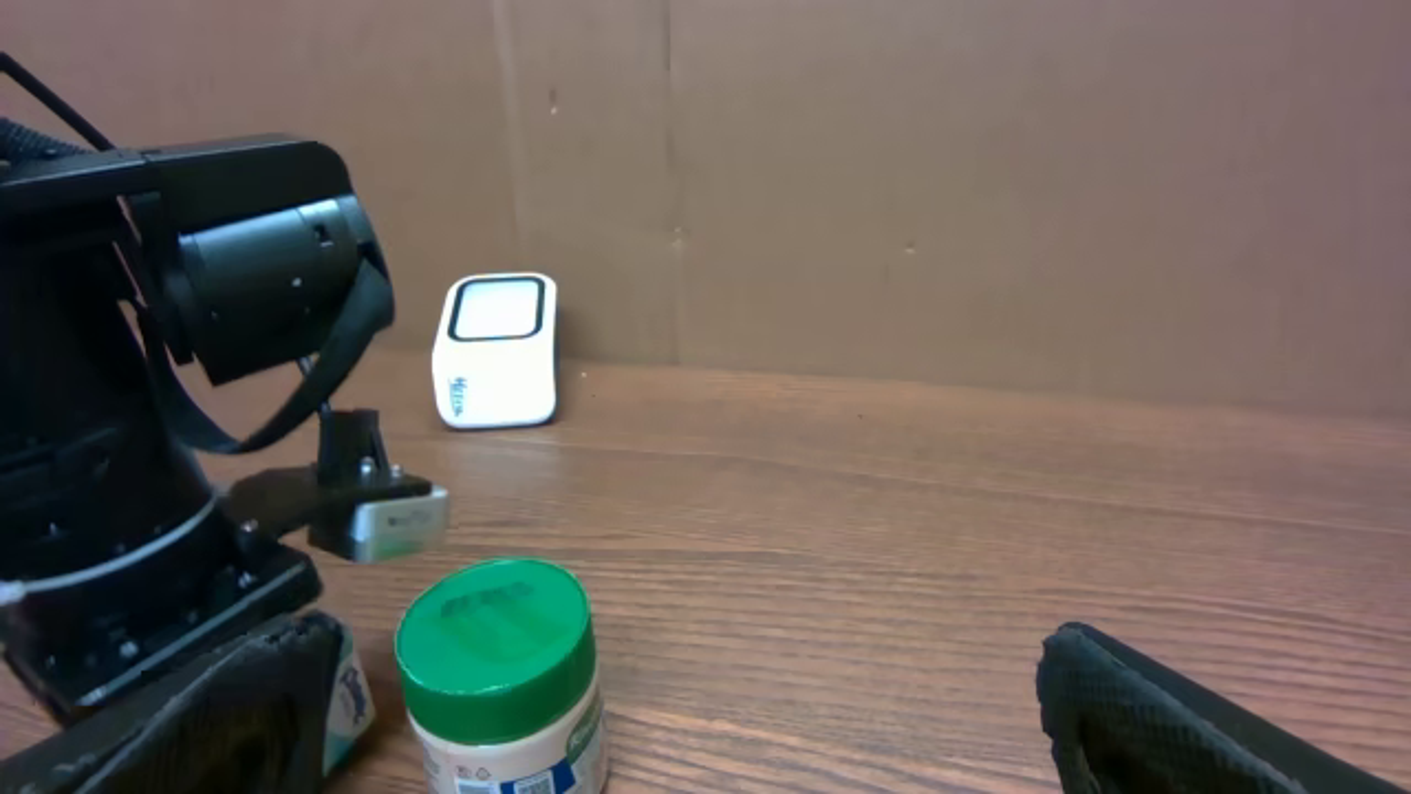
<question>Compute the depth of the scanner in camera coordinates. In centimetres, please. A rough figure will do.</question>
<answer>54cm.</answer>
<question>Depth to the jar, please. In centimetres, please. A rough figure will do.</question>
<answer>23cm.</answer>
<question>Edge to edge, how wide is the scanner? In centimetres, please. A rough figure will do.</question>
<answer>9cm.</answer>
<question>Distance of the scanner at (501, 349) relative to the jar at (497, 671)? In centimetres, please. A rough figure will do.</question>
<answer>34cm.</answer>
